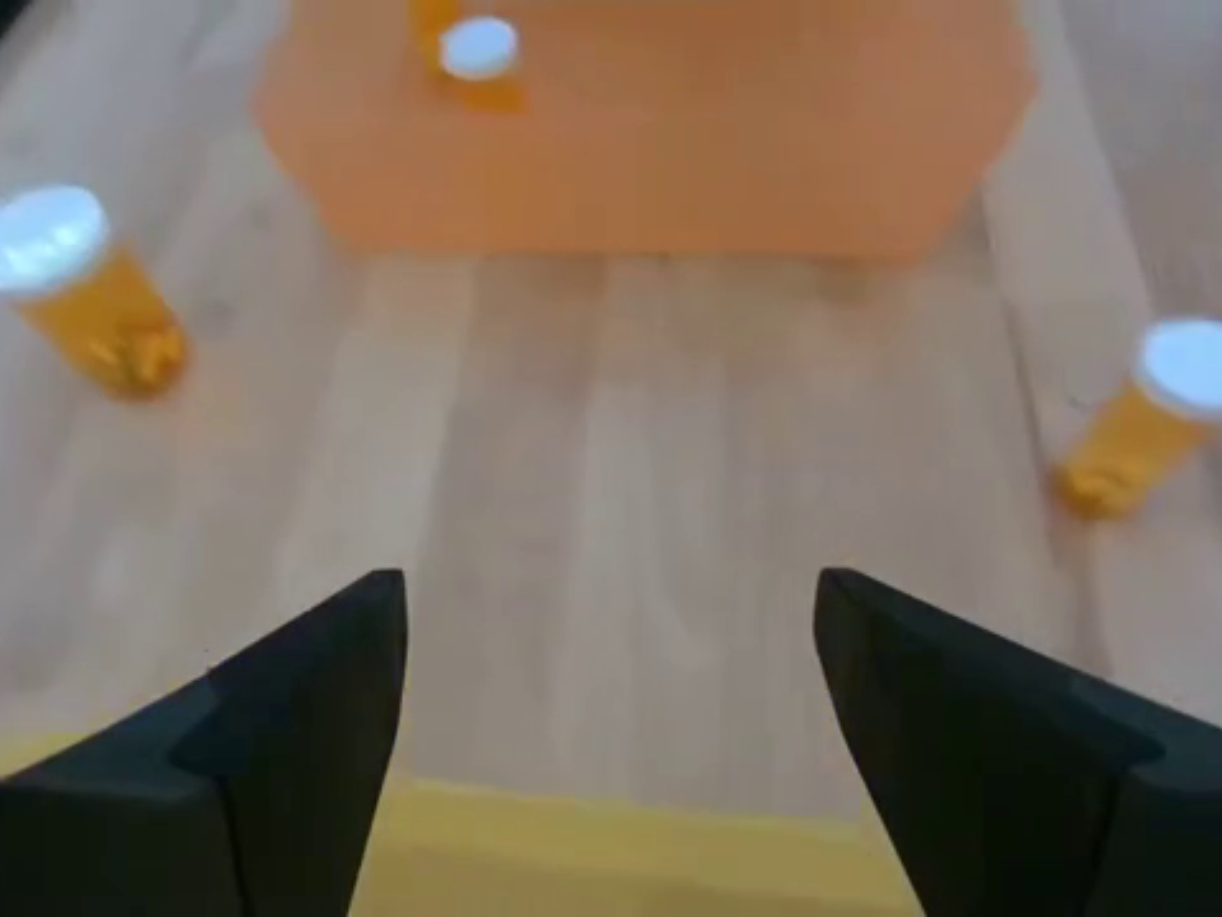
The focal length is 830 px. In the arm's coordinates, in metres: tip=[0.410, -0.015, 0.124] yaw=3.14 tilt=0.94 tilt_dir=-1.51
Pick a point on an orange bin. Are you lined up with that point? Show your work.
Orange bin: at (647, 128)
Going straight down, the gripper lands at: (630, 809)
Gap right in the image ≈ 0.019 m
Gap up in the image ≈ 0.187 m
Image right, in the arm's axes = (cos(yaw), sin(yaw)) = (cos(3.14), sin(3.14)) = (-1.000, 0.002)
Image up, in the arm's axes = (-sin(yaw), cos(yaw)) = (-0.002, -1.000)
Move = gap right × image right + gap up × image up = 0.019 × (-1.000, 0.002) + 0.187 × (-0.002, -1.000) = (-0.019, -0.187) m
New position = tip + move = (0.410, -0.015) + (-0.019, -0.187) = (0.391, -0.202) m
Length of the move = √((-0.019)² + (-0.187)²) = 0.188 m
Lined up (within 0.02 m)? 0.188 ≥ 0.02, so no
